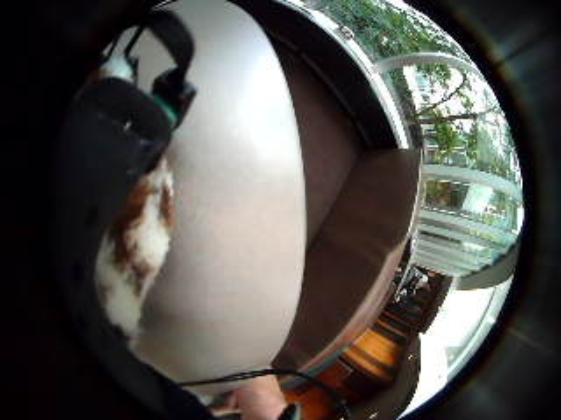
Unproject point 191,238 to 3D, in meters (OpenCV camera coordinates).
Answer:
(-0.042, 0.017, 0.051)

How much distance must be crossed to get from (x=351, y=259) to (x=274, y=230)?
0.582m

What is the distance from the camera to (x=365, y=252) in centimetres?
48.2

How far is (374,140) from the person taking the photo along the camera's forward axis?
82.3cm

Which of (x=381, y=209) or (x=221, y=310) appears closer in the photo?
(x=221, y=310)

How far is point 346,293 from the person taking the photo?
1.429ft

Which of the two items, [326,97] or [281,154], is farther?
[326,97]

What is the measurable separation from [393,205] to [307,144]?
0.524m

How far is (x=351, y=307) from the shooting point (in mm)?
384

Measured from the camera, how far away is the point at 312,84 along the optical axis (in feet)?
2.115

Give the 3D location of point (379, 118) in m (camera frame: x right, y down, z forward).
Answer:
(0.610, -0.545, 0.633)

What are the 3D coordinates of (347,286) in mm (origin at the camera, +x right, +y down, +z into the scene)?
(259, 344, 450)

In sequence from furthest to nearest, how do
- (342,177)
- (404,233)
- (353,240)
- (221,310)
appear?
(342,177), (353,240), (404,233), (221,310)

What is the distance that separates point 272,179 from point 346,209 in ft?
2.350

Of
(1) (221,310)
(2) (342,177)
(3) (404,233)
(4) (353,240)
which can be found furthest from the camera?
(2) (342,177)

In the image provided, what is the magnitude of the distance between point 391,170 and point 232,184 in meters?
0.833

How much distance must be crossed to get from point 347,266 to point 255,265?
57.8 cm

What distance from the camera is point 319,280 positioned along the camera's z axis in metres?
0.553

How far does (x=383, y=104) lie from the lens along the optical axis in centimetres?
49.6

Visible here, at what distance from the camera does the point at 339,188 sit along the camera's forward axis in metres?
0.808

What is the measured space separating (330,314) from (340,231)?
0.392 metres

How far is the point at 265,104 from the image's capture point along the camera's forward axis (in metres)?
0.063
